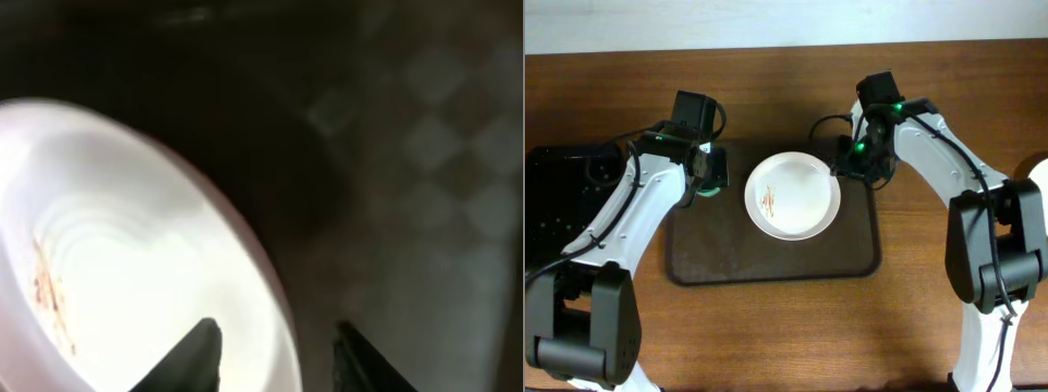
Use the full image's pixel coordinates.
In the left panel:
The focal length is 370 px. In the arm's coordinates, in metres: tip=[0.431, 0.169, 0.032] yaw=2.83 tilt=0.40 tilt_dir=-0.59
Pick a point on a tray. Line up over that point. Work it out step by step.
Tray: pixel (436, 183)
Going straight down, the gripper lands at: (315, 270)
Error right in the image ≈ 0.035 m
Error up in the image ≈ 0.035 m
Image right, in the arm's axes = (cos(yaw), sin(yaw)) = (cos(2.83), sin(2.83)) = (-0.952, 0.307)
Image up, in the arm's axes = (-sin(yaw), cos(yaw)) = (-0.307, -0.952)
Move = error right × image right + error up × image up = 0.035 × (-0.952, 0.307) + 0.035 × (-0.307, -0.952) = (-0.044, -0.023) m
Target = tip + move = (0.431, 0.169) + (-0.044, -0.023) = (0.387, 0.146) m
Length of the move = √((-0.044)² + (-0.023)²) = 0.050 m
Lined up before moving (within 0.02 m)? 0.050 ≥ 0.02, so no
